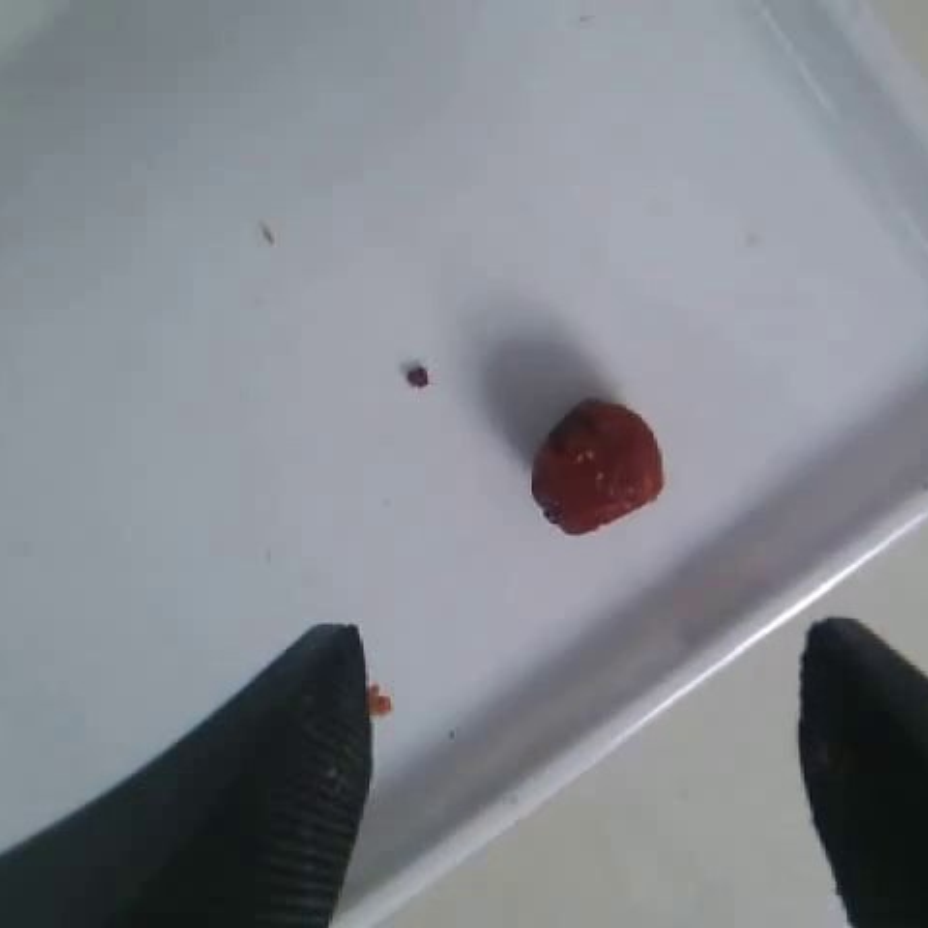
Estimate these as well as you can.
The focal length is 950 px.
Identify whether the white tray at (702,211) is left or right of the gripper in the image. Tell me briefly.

The white tray lies to the gripper's right.

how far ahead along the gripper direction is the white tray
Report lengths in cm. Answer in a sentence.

Only counting the approach direction, the white tray is forward of the fingertip plane by 8.9 centimeters.

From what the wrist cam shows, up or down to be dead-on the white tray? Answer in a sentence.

In the gripper's camera frame, the direction toward the white tray is up.

